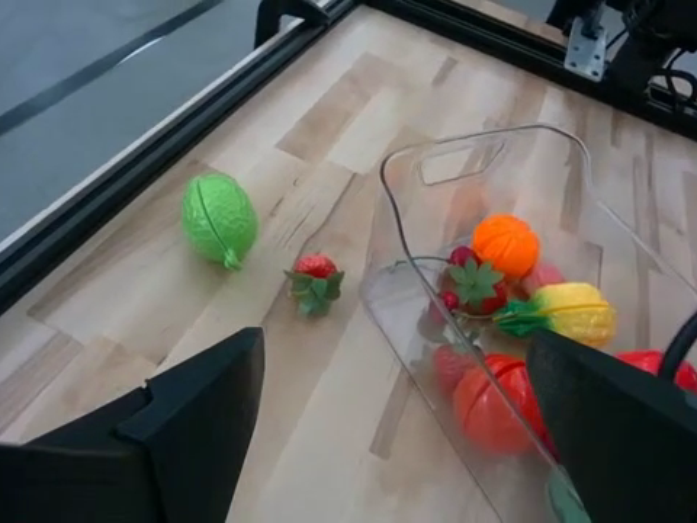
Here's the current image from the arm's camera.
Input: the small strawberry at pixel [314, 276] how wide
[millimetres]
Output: ~35 millimetres
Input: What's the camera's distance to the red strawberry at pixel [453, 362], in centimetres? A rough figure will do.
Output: ~29 centimetres
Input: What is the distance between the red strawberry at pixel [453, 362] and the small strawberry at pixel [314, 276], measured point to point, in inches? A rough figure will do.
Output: ~4 inches
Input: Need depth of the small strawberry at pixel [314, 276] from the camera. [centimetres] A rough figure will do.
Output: ~31 centimetres
